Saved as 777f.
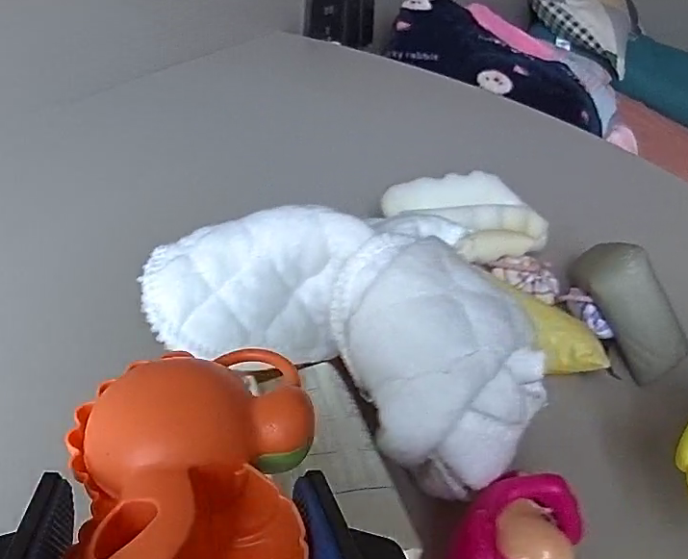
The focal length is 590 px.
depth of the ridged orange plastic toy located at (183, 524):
9.2 cm.
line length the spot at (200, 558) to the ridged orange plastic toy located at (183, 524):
0.7 cm.
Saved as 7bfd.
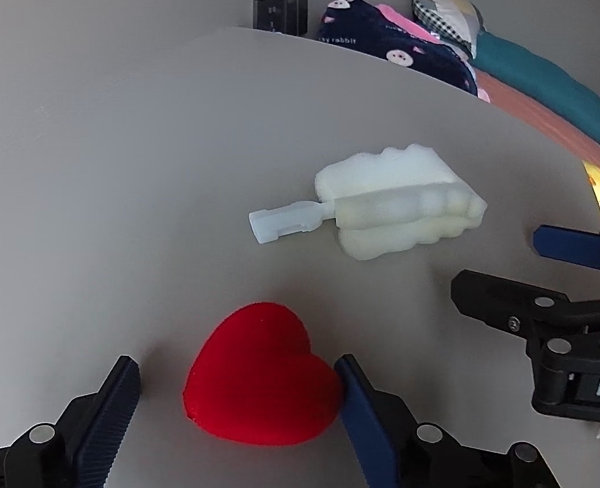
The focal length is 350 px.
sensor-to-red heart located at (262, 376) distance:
9.5 cm.
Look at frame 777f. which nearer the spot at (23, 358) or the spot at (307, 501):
The spot at (307, 501).
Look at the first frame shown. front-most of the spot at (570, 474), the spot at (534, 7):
The spot at (570, 474).
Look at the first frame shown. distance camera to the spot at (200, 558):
9.2 cm.
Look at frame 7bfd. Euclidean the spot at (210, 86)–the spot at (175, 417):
26.1 cm.
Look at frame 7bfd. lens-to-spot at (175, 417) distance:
10.2 cm.
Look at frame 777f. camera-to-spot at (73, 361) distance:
20.8 cm.
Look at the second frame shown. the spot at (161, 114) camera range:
23.5 cm.
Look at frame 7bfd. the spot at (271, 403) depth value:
9.1 cm.
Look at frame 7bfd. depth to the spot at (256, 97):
26.3 cm.
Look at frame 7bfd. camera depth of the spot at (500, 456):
6.8 cm.
